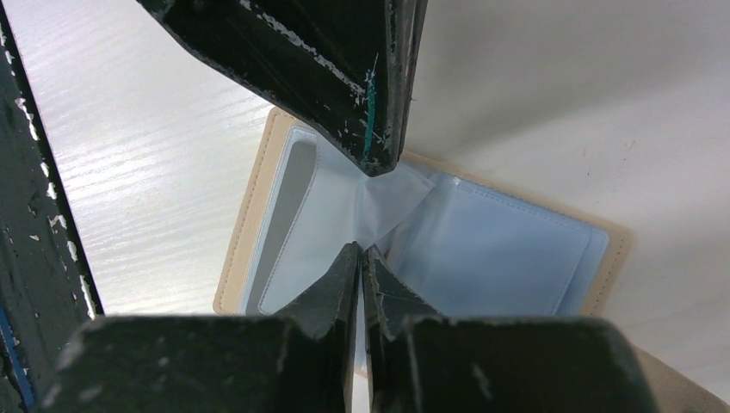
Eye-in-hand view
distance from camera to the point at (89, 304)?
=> 20.1 centimetres
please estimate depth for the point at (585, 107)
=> 14.5 centimetres
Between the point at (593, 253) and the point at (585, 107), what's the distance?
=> 5.8 centimetres
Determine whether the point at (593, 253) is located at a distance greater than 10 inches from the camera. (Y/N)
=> N
